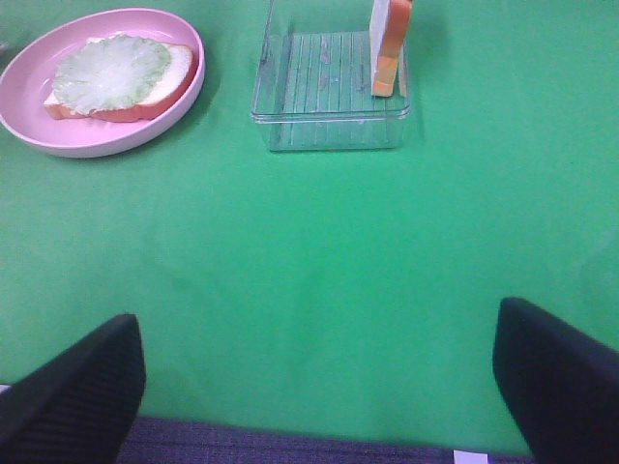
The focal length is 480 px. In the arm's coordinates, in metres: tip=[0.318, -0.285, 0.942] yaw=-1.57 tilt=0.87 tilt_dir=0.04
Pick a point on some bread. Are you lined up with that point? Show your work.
Bread: pixel (390, 19)
Where the gripper would land if lowered vertically: (317, 426)
Error right in the picture ≈ 0.063 m
Error up in the picture ≈ 0.295 m
Picture right, in the arm's axes = (cos(yaw), sin(yaw)) = (cos(-1.57), sin(-1.57)) = (0.001, -1.000)
Picture up, in the arm's axes = (-sin(yaw), cos(yaw)) = (1.000, 0.001)
Move = error right · picture right + error up · picture up = 0.063 · (0.001, -1.000) + 0.295 · (1.000, 0.001) = (0.295, -0.063) m
Goal = tip + move = (0.318, -0.285) + (0.295, -0.063) = (0.613, -0.348) m
Length of the move = √(0.295² + (-0.063)²) = 0.302 m
Lined up (within 0.02 m)? 0.302 ≥ 0.02, so no
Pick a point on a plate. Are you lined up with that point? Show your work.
Plate: pixel (87, 137)
Where the gripper would land if lowered vertically: (317, 426)
Error right in the picture ≈ -0.212 m
Error up in the picture ≈ 0.255 m
Picture right, in the arm's axes = (cos(yaw), sin(yaw)) = (cos(-1.57), sin(-1.57)) = (0.001, -1.000)
Picture up, in the arm's axes = (-sin(yaw), cos(yaw)) = (1.000, 0.001)
Move = error right · picture right + error up · picture up = -0.212 · (0.001, -1.000) + 0.255 · (1.000, 0.001) = (0.255, 0.212) m
Goal = tip + move = (0.318, -0.285) + (0.255, 0.212) = (0.573, -0.073) m
Length of the move = √(0.255² + 0.212²) = 0.332 m
Lined up (within 0.02 m)? 0.332 ≥ 0.02, so no
